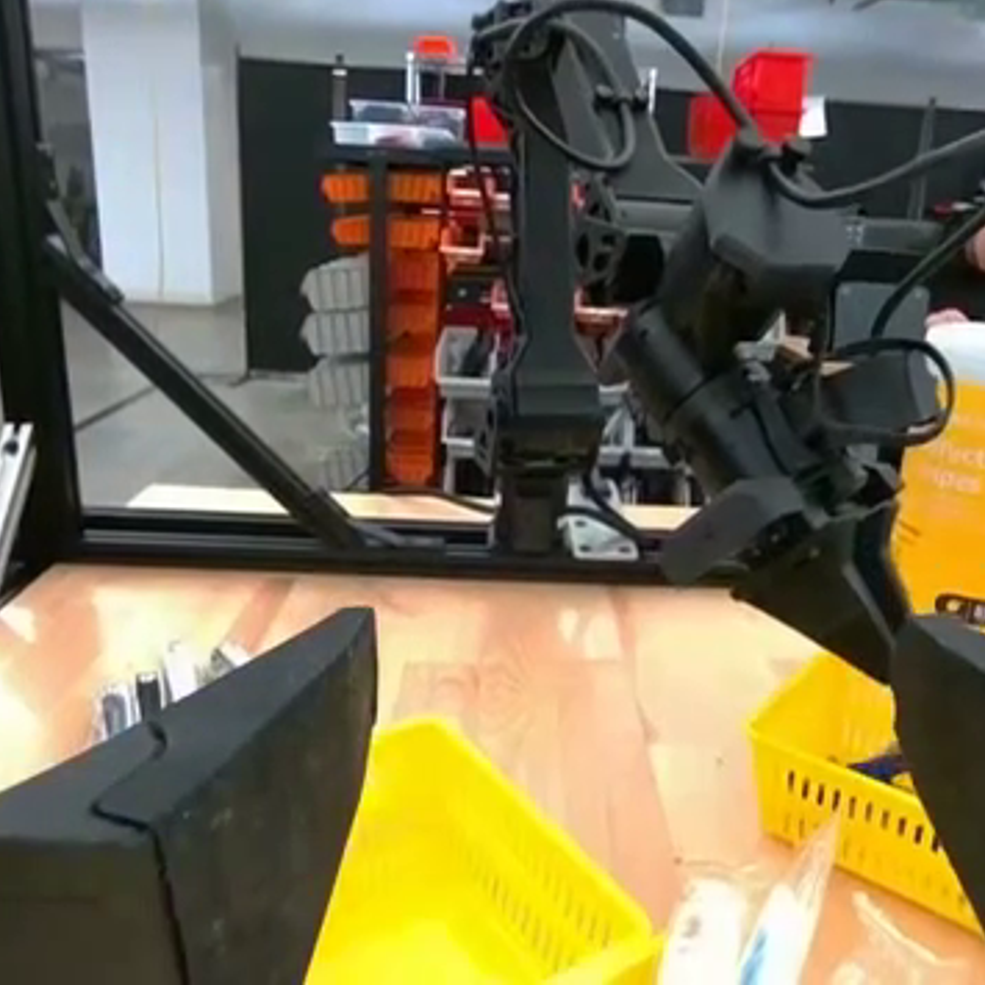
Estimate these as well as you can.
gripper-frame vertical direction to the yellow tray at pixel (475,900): Down.
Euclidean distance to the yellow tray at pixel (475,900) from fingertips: 30.3 centimetres.
